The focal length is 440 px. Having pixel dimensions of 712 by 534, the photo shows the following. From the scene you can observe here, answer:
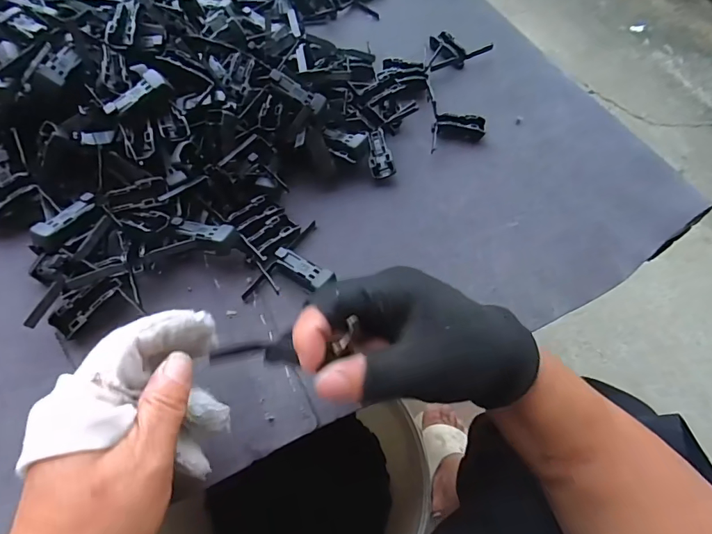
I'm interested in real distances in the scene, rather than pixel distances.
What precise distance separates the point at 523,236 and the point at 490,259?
4.3cm

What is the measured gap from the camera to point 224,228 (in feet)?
1.03

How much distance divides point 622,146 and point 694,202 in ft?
0.27

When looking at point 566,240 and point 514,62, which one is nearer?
point 566,240

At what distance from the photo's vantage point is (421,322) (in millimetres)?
218

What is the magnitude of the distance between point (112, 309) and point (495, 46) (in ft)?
1.50

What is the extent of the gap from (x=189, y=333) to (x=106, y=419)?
5.8 cm

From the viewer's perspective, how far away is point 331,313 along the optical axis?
21.0 centimetres

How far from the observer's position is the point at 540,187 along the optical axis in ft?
1.33

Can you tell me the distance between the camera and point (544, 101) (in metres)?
0.45

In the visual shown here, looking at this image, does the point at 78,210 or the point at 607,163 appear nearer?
the point at 78,210

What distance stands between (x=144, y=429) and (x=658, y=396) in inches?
38.43

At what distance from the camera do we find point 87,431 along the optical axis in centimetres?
18.1

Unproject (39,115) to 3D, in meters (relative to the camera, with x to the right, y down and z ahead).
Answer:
(-0.235, -0.112, 0.322)

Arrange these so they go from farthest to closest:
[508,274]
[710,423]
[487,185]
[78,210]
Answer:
[710,423] > [487,185] > [508,274] > [78,210]

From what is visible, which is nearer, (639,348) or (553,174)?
(553,174)

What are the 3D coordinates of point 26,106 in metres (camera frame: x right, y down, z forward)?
(-0.246, -0.119, 0.322)

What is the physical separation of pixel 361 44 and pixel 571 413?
0.40 metres

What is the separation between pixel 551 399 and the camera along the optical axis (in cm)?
24.5

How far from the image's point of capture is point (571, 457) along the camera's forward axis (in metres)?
0.25

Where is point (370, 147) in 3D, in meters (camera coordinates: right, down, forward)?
(0.012, -0.105, 0.391)

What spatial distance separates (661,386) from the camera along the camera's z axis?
875 mm

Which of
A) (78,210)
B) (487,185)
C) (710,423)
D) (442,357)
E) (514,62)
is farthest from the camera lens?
(710,423)
